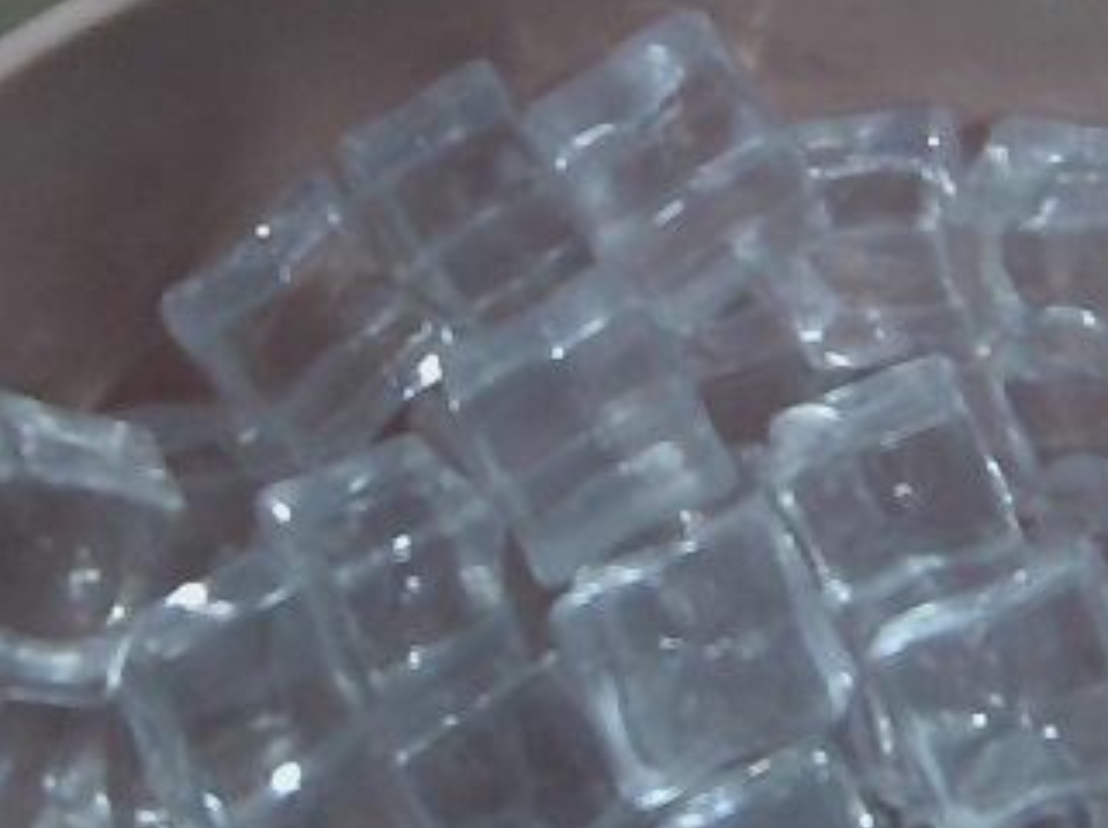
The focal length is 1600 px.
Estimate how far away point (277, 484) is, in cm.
16.7
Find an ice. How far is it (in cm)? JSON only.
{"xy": [56, 508], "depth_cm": 15.8}
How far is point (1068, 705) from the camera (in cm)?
15.9
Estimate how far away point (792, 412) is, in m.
0.169
